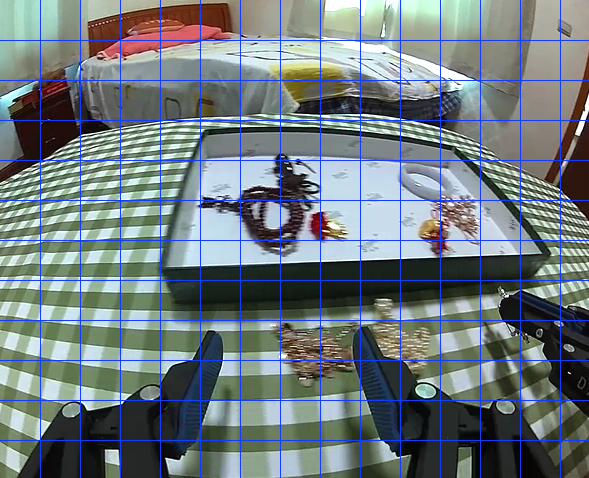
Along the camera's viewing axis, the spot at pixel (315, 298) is 0.185m out.
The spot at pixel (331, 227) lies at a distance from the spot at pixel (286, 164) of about 0.100m.
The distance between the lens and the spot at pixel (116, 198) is 0.256m.
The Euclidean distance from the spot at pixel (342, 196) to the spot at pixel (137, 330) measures 0.212m.
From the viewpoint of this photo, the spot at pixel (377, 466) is 0.107m away.
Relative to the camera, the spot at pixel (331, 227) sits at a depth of 0.229m.
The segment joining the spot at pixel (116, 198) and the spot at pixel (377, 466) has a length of 0.316m.
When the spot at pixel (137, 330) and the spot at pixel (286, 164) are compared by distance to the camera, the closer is the spot at pixel (137, 330).
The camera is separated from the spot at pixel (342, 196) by 0.275m.
